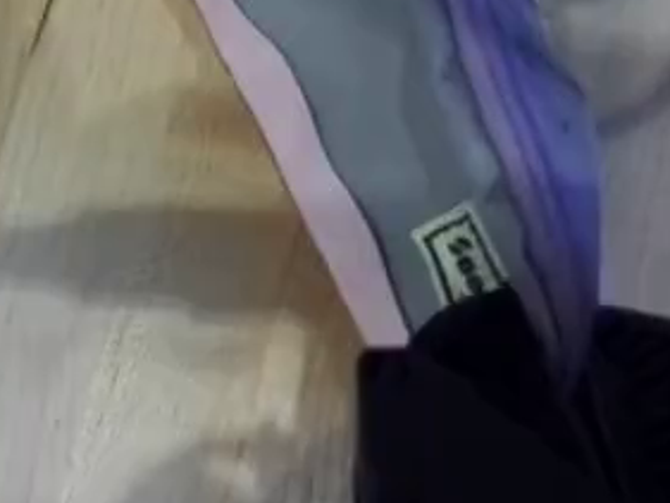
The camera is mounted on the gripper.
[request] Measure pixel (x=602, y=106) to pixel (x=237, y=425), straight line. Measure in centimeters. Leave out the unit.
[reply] 15.2
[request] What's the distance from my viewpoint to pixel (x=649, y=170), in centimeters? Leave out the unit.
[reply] 27.7
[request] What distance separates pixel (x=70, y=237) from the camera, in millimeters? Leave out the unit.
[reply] 260
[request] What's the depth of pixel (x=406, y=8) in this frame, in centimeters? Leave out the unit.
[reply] 18.9
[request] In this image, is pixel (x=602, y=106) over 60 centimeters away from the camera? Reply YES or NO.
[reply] NO.
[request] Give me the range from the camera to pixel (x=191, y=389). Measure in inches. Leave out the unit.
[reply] 10.1
